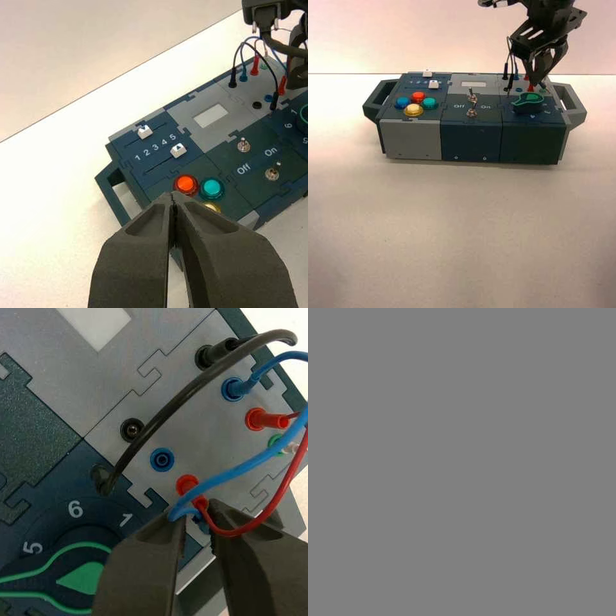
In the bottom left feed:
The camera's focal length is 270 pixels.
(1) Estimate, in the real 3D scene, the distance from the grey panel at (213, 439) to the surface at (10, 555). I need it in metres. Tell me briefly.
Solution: The estimated distance from the surface at (10, 555) to the grey panel at (213, 439) is 0.131 metres.
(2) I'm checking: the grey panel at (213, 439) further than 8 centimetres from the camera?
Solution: yes
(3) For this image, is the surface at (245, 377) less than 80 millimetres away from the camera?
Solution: no
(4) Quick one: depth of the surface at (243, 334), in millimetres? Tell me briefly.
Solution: The surface at (243, 334) lies at roughly 146 millimetres from the camera.
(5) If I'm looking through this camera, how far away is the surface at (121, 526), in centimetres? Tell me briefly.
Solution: In this image, the depth of the surface at (121, 526) is roughly 16.3 centimetres.
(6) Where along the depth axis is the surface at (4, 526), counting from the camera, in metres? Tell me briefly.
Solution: Measured from the camera, the surface at (4, 526) is 0.155 metres away.
